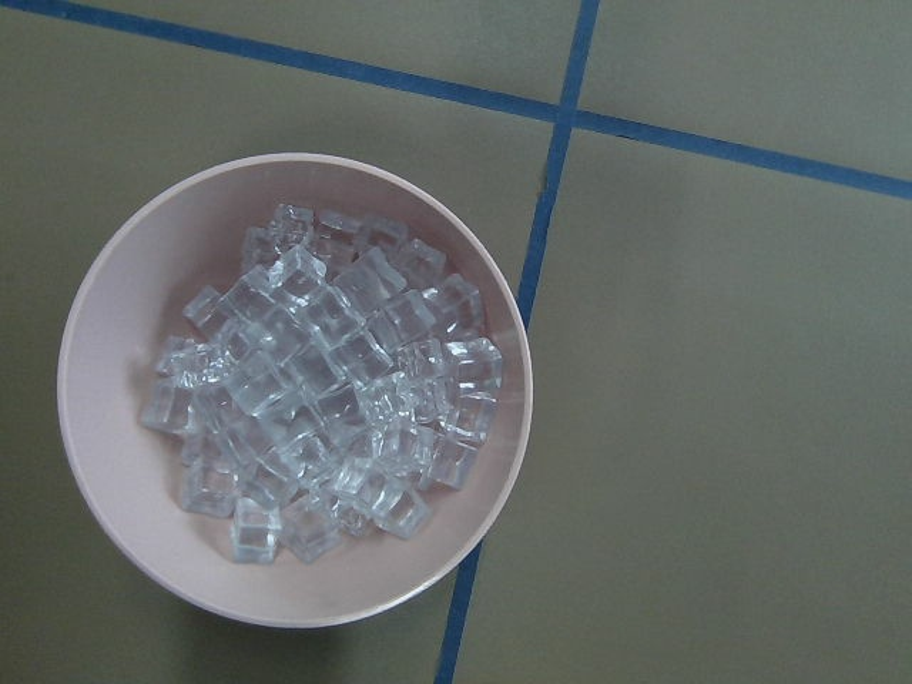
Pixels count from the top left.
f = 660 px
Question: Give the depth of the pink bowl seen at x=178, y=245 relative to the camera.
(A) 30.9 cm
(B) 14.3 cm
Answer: A

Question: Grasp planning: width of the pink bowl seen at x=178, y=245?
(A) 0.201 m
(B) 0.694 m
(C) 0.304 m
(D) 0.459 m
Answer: A

